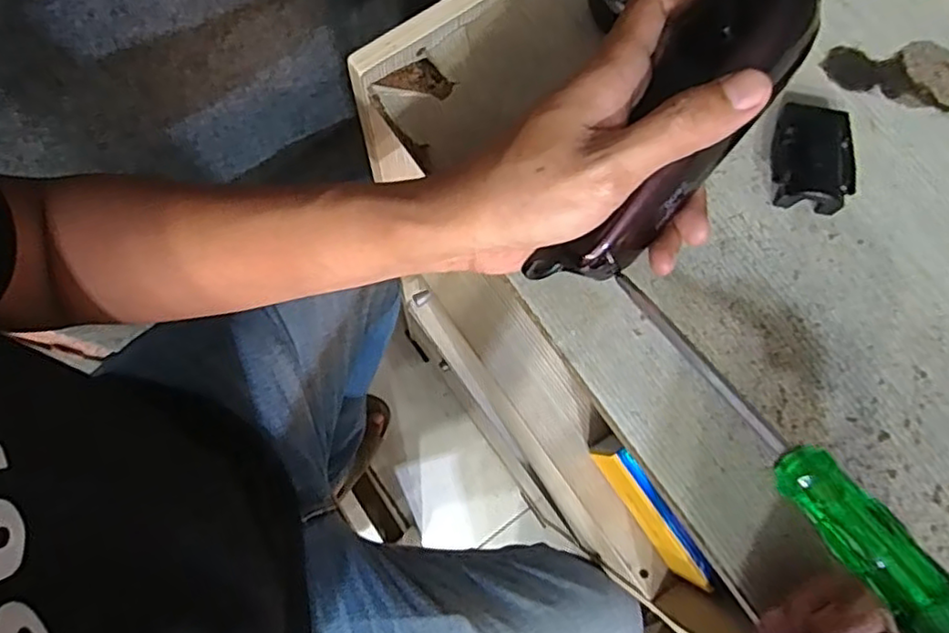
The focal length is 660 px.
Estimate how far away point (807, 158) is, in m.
0.320
